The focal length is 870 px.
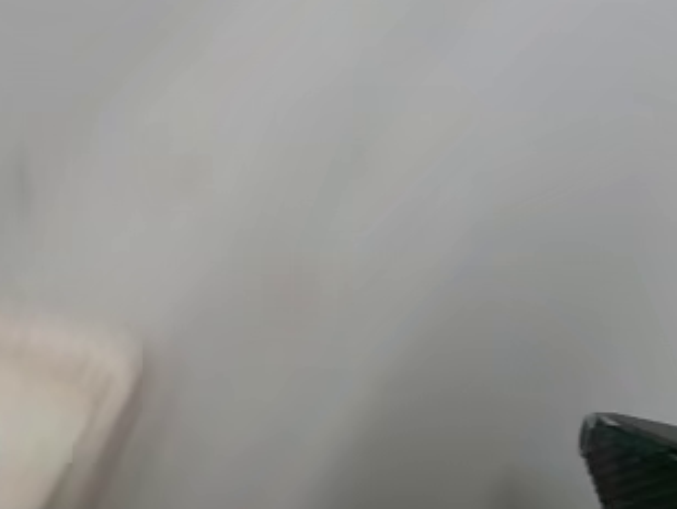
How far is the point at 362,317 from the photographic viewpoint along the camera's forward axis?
0.180 metres

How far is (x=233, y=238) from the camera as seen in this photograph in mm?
193

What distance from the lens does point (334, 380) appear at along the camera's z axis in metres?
0.170

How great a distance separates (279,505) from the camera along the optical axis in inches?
5.99

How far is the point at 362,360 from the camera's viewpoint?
17.3cm

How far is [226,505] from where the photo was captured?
0.152 meters

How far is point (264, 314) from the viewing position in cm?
18.0

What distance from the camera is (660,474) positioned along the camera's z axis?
0.091 meters
